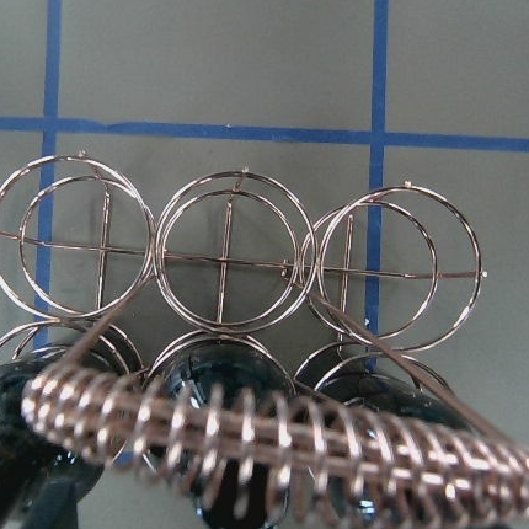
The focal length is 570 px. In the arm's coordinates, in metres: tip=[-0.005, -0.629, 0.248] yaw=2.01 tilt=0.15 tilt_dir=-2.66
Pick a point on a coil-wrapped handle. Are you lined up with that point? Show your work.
Coil-wrapped handle: at (302, 459)
Where the gripper would land: (225, 379)
Gap right in the image ≈ 0.005 m
Gap up in the image ≈ 0.025 m (measured parallel to the ground, though from here the point appears below the landing spot)
Image right, in the arm's axes = (cos(yaw), sin(yaw)) = (cos(2.01), sin(2.01)) = (-0.425, 0.905)
Image up, in the arm's axes = (-sin(yaw), cos(yaw)) = (-0.905, -0.425)
Move = gap right · image right + gap up · image up = 0.005 · (-0.425, 0.905) + 0.025 · (-0.905, -0.425) = (-0.025, -0.006) m
New position = tip + move = (-0.005, -0.629) + (-0.025, -0.006) = (-0.030, -0.635) m
Length of the move = √((-0.025)² + (-0.006)²) = 0.026 m
Lined up (within 0.02 m)? 0.026 ≥ 0.02, so no
